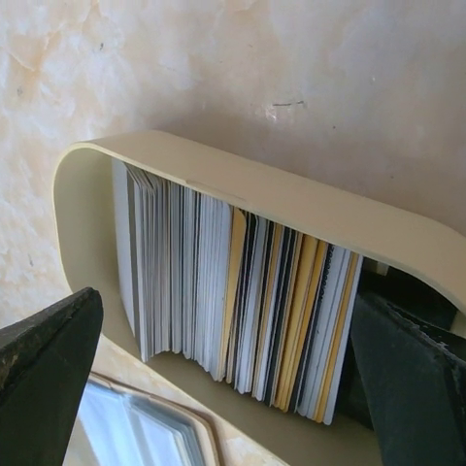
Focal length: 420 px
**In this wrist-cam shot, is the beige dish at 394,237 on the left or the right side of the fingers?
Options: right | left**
right

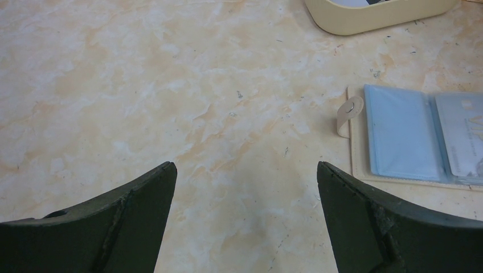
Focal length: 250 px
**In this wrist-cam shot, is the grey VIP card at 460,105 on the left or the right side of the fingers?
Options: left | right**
right

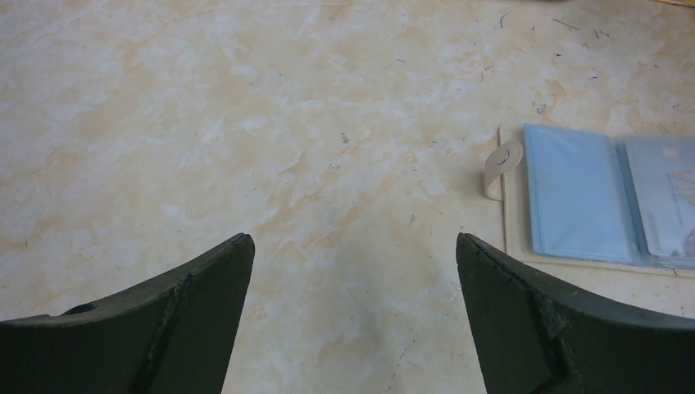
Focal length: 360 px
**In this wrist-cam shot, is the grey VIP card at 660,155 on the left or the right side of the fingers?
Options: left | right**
right

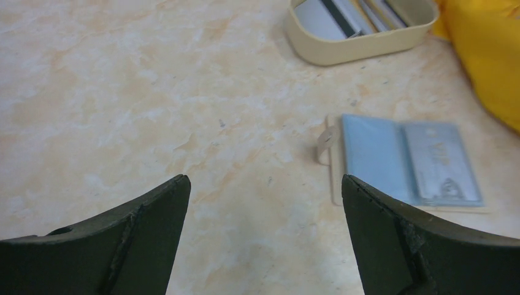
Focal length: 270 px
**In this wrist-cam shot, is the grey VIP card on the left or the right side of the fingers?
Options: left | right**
right

